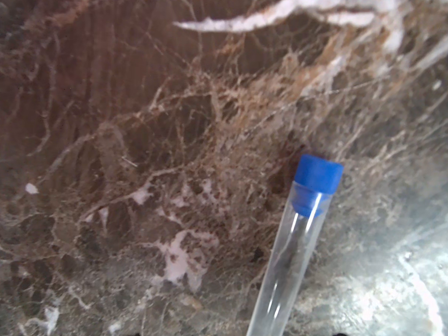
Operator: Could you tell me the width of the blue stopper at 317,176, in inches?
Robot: Probably around 0.6 inches.
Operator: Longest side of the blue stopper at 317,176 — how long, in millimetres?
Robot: 22 millimetres or so.
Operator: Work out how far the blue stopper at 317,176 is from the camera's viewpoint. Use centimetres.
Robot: It's 9.5 centimetres away.
